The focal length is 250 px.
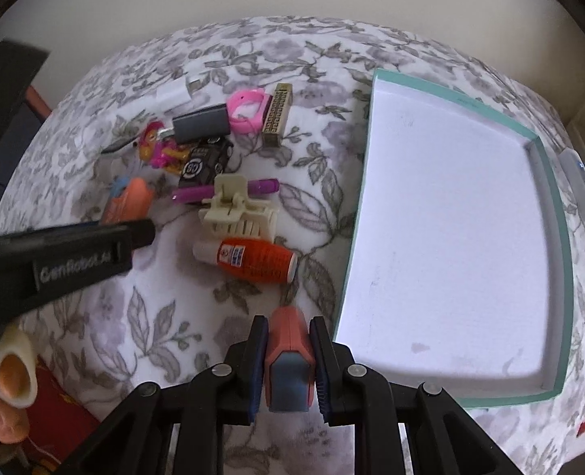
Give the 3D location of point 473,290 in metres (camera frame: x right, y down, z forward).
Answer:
(0.142, 0.038, 0.153)

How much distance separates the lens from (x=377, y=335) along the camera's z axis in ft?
0.496

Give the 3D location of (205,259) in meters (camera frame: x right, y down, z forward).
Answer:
(-0.063, 0.015, 0.172)

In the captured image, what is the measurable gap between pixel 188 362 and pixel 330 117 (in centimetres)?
25.1

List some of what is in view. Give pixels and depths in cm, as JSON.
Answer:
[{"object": "purple tube", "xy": [196, 193], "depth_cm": 16.9}, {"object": "cream hair clip", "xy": [237, 212], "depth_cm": 14.8}, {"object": "orange glue bottle", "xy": [253, 258], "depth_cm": 16.1}, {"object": "black toy car", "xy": [205, 163], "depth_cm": 18.8}]

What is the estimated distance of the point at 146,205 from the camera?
0.151 m

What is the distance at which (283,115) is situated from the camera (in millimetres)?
208

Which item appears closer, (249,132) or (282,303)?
(282,303)

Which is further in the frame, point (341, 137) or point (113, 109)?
point (113, 109)

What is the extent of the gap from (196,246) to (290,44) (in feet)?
1.077

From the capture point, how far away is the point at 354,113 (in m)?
0.228

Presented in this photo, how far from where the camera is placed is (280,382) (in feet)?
0.286

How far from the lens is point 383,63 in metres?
0.261

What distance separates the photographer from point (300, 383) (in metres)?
0.087

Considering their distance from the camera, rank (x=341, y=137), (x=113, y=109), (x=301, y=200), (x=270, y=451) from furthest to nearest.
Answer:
(x=113, y=109)
(x=341, y=137)
(x=301, y=200)
(x=270, y=451)

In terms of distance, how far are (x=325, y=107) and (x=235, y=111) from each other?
0.314ft

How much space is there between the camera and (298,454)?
0.124 m

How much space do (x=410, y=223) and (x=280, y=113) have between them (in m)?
0.147
